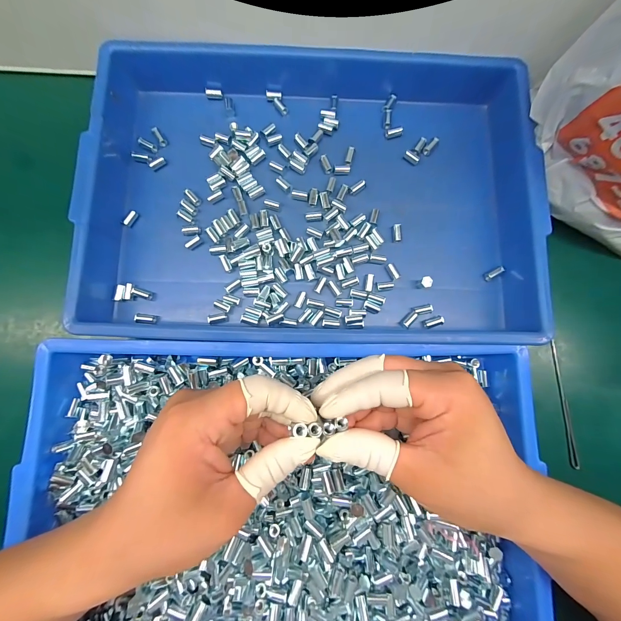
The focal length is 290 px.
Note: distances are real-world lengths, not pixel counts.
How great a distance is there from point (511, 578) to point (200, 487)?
0.293 m

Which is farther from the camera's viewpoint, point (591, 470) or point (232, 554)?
point (591, 470)

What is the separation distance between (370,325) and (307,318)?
0.204 feet

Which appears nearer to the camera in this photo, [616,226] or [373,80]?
[616,226]

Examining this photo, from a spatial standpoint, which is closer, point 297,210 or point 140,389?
point 140,389

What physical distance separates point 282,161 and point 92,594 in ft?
1.129

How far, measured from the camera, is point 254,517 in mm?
240

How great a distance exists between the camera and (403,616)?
23.0cm

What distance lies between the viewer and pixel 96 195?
26.3 cm

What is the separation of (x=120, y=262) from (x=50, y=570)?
0.783 feet

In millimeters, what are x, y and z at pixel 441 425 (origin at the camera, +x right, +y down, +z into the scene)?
(75, 65, 162)

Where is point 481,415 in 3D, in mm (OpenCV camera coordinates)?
(98, 60, 161)

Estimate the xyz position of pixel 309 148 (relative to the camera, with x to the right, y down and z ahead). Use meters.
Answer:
(-0.001, -0.170, 0.300)

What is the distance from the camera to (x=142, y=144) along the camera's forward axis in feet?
0.987

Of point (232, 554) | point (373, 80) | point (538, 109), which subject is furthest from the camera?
point (373, 80)

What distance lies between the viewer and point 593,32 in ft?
0.681

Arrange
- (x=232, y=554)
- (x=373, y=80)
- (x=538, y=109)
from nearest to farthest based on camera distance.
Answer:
(x=232, y=554) → (x=538, y=109) → (x=373, y=80)

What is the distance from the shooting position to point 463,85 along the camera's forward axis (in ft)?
1.006

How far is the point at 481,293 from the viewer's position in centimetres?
29.2

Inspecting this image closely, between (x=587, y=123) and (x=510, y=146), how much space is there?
2.64 inches

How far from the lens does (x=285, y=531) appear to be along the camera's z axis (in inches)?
9.30

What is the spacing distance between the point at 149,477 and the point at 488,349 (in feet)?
0.878

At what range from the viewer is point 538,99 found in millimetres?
259
